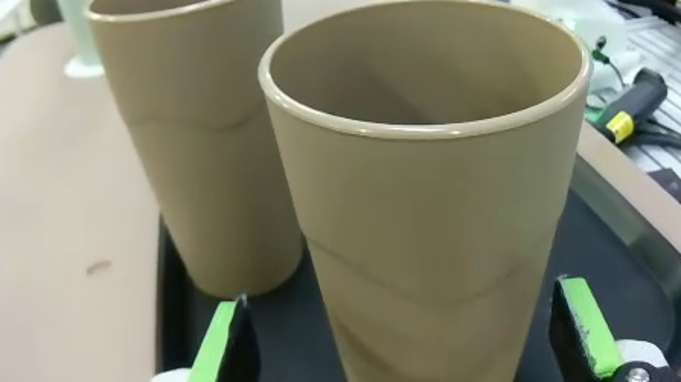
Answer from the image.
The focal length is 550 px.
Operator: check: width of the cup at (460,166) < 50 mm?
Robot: Nope
